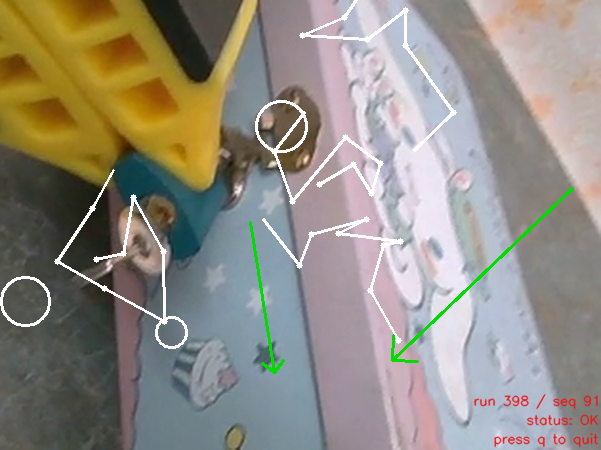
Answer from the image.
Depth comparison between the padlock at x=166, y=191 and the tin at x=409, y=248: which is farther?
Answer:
the tin
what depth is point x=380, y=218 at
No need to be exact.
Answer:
18 centimetres
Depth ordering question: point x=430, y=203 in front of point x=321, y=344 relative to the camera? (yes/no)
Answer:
no
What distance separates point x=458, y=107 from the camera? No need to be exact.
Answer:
28 centimetres
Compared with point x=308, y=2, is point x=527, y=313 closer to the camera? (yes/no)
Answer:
no
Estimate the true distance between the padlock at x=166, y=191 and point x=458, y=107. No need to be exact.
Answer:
16 centimetres
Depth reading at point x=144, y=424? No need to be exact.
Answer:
18 centimetres
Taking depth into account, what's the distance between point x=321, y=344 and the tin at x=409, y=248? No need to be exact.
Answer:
4 centimetres
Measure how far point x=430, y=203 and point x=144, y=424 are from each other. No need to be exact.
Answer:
10 centimetres
